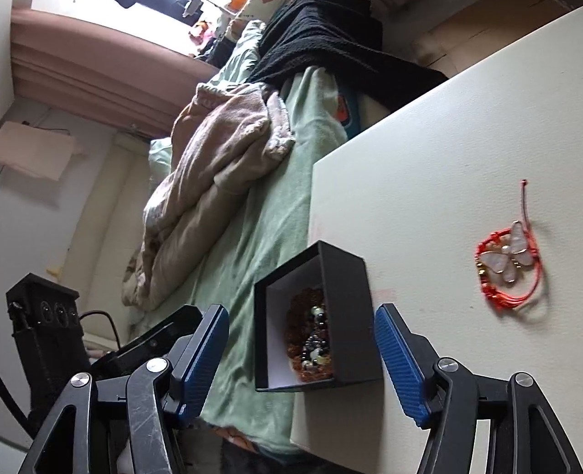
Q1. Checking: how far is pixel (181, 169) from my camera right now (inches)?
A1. ~25.5 in

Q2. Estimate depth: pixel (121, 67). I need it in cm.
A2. ~142.5 cm

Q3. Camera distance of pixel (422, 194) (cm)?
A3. ~22.4 cm

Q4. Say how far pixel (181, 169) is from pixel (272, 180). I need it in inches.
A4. ~11.3 in

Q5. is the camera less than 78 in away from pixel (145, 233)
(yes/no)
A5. yes

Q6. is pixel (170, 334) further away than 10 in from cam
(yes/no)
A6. no

